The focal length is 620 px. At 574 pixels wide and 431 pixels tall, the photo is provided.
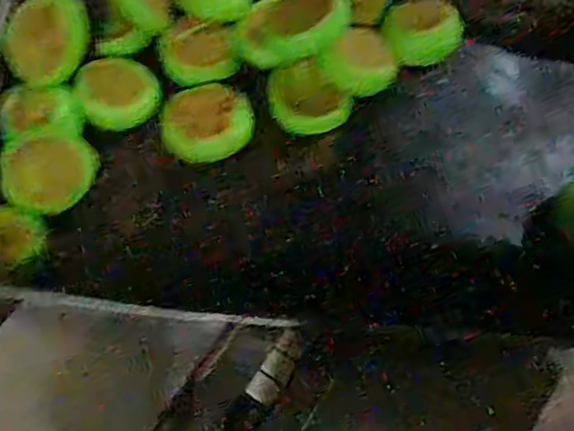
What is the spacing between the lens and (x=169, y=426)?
0.560 metres

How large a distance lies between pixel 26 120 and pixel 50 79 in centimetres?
5.0

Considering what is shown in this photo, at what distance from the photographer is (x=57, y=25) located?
605mm

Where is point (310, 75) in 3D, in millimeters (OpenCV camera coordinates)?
(23, -139, 618)

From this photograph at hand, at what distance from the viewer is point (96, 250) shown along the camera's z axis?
58.7 centimetres

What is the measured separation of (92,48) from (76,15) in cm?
3.3

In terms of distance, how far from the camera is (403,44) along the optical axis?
2.072ft

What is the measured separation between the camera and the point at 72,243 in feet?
1.901

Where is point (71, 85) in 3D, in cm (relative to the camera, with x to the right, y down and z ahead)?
(-21.0, -12.6, 61.1)

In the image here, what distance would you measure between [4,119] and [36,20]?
0.335ft

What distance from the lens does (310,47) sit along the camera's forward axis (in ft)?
2.030

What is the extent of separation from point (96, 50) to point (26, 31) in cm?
6.6

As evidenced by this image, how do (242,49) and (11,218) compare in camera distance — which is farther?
(242,49)

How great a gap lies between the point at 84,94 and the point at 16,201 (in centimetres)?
12.4

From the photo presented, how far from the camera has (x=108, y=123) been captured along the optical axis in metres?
0.615

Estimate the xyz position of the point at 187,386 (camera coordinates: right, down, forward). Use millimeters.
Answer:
(-91, 156, 571)

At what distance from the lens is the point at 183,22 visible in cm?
62.5

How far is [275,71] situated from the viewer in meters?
0.624

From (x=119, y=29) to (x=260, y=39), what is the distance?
142mm

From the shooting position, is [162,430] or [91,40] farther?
[91,40]

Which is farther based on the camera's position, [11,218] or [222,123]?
[222,123]
